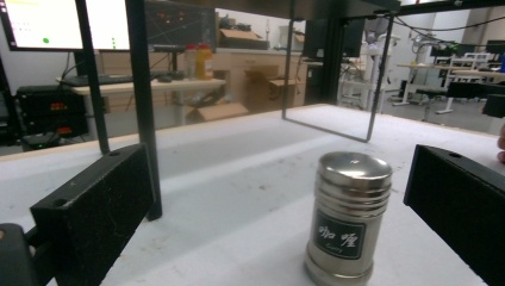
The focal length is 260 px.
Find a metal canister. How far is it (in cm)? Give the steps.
Position in the image: (353, 176)
Endpoints: (313, 215), (379, 225)
Size in pixels = sqrt((379 - 313)^2 + (225 - 215)^2) = 67 px
Real size ≈ 3.6 cm
Distance from the camera = focal length * real size / size in pixels = 260 * 3.6 / 67 = 14.0 cm
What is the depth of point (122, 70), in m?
2.41
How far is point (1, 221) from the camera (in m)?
0.21
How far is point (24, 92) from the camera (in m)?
2.13
